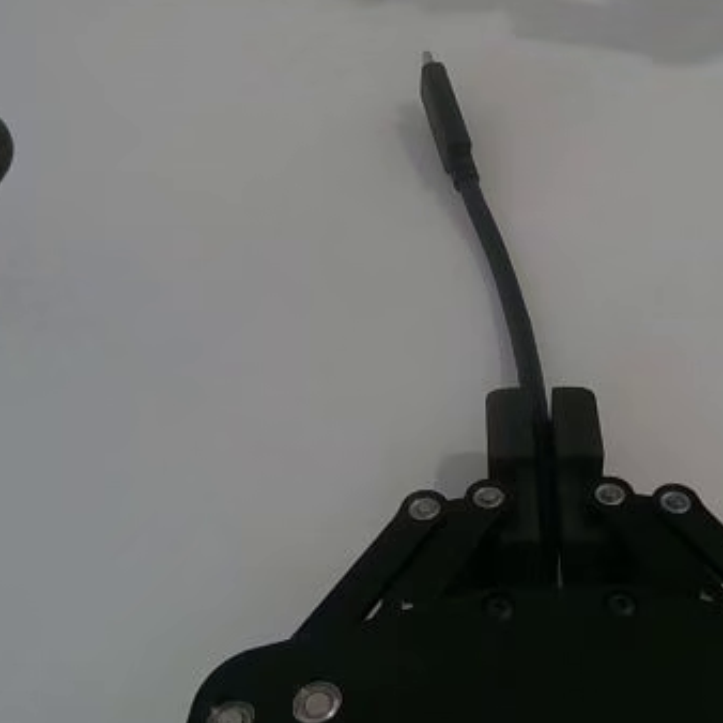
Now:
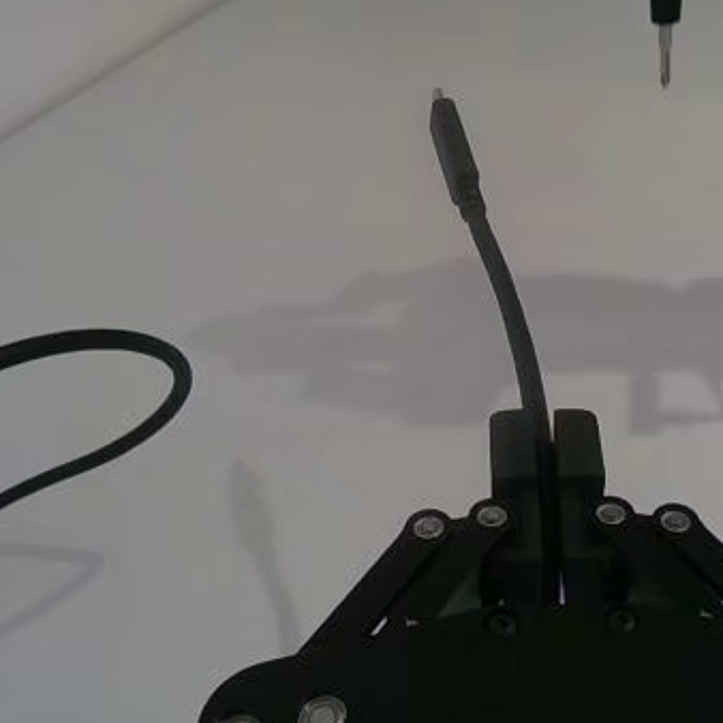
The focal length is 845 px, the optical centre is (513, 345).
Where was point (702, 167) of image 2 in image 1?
out of view
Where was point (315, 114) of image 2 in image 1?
out of view
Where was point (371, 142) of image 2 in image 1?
out of view
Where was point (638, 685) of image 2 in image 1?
on the gripper
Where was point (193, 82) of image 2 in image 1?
out of view
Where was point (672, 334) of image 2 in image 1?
out of view
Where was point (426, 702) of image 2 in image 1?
on the gripper
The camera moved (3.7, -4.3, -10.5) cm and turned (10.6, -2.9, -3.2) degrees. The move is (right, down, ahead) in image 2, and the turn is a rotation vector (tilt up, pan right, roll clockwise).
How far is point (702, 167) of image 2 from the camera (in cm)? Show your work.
Match in image 1: out of view, so can't triangulate
Estimated depth: about 44.4 cm
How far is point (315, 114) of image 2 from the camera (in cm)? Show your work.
Match in image 1: out of view, so can't triangulate
Estimated depth: about 50.4 cm
